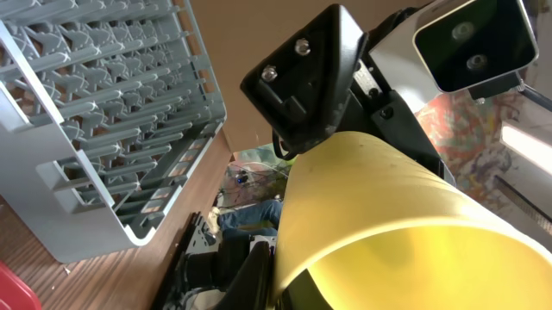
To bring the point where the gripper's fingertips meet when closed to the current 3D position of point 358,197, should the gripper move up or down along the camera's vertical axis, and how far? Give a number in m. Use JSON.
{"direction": "up", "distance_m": 0.023}

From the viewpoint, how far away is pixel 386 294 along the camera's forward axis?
0.378ft

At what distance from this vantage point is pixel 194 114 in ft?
2.110

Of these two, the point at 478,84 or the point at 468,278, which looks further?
the point at 478,84

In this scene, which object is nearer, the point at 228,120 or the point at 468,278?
the point at 468,278

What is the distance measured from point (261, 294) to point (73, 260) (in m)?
0.351

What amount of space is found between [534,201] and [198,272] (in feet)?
11.085

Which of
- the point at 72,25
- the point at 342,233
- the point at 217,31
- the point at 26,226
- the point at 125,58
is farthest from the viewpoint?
the point at 217,31

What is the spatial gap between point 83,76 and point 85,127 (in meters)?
0.070

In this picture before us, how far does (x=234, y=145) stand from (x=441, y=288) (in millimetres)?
941

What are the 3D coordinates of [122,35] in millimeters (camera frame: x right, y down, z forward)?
(-266, -209, 481)

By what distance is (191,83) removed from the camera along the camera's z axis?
659 mm

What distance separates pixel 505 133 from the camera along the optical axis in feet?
8.670

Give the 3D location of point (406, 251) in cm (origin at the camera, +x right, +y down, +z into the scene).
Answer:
(5.6, 4.1, 12.0)

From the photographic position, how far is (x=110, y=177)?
0.399 meters

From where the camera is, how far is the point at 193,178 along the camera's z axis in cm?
68.6

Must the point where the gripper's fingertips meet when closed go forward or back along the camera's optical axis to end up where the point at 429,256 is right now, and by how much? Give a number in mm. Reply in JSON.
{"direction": "forward", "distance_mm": 20}

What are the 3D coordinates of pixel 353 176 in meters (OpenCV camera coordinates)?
(0.024, 0.006, 0.087)

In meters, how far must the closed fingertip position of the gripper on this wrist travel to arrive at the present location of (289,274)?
0.028

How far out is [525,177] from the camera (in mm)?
2747

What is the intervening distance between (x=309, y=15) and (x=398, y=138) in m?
0.715

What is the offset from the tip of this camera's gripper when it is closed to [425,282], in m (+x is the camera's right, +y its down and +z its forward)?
(0.062, 0.018, 0.019)

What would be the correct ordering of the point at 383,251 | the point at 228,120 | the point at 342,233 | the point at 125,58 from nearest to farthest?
the point at 342,233 < the point at 383,251 < the point at 125,58 < the point at 228,120

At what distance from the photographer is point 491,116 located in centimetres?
276.7

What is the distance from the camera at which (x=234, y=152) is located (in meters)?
1.020

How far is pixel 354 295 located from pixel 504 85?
0.134 m

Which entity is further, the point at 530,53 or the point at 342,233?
the point at 530,53
